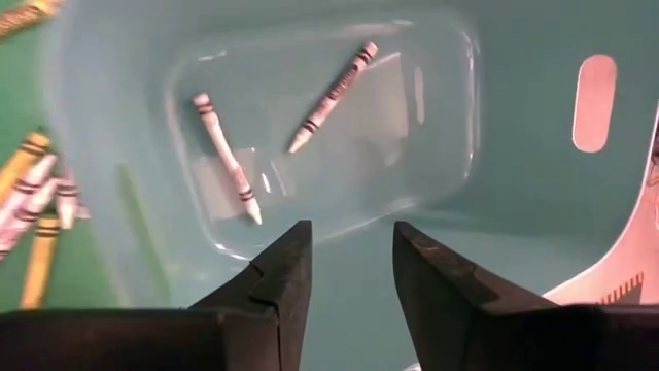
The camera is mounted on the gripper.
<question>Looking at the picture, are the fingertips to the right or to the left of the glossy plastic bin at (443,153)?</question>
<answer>left</answer>
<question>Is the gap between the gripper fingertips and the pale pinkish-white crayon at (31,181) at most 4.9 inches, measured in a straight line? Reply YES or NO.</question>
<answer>NO.</answer>
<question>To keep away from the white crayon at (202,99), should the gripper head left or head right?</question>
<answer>right</answer>
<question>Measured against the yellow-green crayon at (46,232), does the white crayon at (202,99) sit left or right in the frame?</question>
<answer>right</answer>
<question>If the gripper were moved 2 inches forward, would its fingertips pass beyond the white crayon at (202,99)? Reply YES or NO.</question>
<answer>NO.</answer>
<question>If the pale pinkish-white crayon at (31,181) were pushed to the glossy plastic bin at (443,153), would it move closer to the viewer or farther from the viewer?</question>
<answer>farther</answer>
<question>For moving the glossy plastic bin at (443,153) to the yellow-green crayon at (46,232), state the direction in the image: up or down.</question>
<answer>down</answer>
